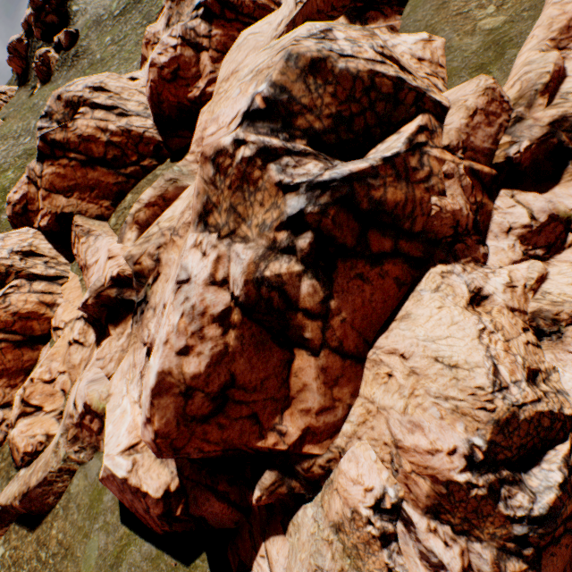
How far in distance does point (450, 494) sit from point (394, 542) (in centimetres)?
195

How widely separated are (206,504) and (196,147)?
69.8 ft

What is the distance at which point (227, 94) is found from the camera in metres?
11.1

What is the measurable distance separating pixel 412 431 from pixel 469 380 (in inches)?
66.1

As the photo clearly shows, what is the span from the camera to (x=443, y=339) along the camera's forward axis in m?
6.87

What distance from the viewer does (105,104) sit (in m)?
24.8

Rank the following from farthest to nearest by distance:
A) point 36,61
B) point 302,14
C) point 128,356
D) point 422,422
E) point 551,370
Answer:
point 36,61
point 302,14
point 128,356
point 551,370
point 422,422

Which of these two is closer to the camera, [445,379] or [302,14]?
[445,379]

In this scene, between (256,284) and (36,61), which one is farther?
(36,61)

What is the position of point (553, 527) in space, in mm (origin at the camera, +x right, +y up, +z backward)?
(5082, -4590, -5430)

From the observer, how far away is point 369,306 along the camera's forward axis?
26.7 ft

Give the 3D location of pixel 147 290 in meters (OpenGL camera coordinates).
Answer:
(-7.50, -0.22, -15.44)

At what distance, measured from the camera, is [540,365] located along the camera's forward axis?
712 cm

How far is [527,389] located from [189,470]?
35.4 ft

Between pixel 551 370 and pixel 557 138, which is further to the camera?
pixel 557 138

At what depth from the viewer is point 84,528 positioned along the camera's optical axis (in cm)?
1345

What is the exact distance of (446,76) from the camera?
13359 millimetres

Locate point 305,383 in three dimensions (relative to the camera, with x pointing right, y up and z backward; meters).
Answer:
(0.55, -2.80, -8.18)

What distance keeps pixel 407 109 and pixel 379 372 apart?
8.13 meters

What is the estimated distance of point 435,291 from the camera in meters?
7.86

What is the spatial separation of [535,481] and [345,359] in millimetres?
4506

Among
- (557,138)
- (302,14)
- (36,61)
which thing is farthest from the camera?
(36,61)

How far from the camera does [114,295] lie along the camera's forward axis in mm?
16281
